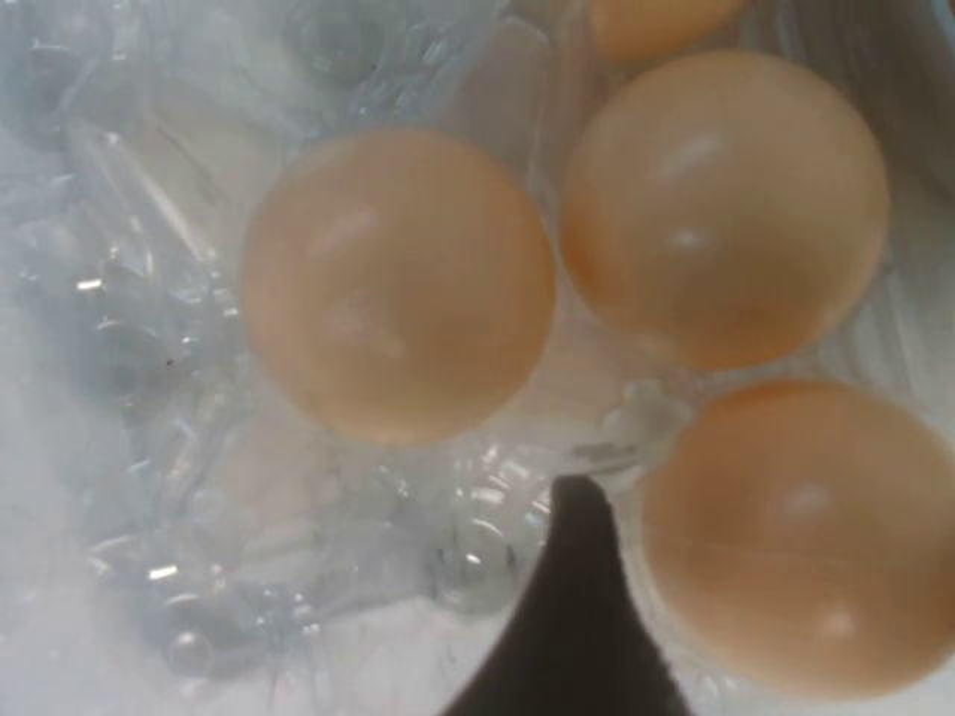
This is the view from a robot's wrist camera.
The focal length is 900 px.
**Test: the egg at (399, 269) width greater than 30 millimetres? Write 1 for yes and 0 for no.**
1

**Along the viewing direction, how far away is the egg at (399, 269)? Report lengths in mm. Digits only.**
110

